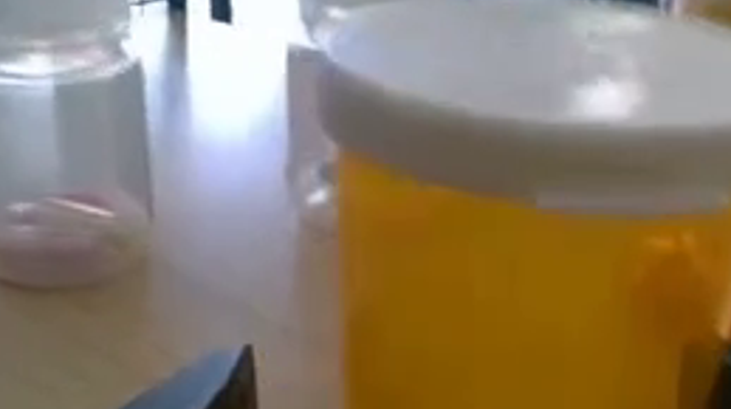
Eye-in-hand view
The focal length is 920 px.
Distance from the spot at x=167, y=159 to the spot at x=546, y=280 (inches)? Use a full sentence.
In the real scene, the spot at x=546, y=280 and the spot at x=167, y=159 are separated by 7.0 inches, point to point.
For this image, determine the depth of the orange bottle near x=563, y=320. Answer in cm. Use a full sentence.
The estimated depth of the orange bottle near x=563, y=320 from the camera is 7.6 centimetres.
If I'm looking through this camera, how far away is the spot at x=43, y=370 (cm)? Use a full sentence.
The distance between the lens and the spot at x=43, y=370 is 14.9 centimetres.
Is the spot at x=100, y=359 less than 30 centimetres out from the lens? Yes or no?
Yes
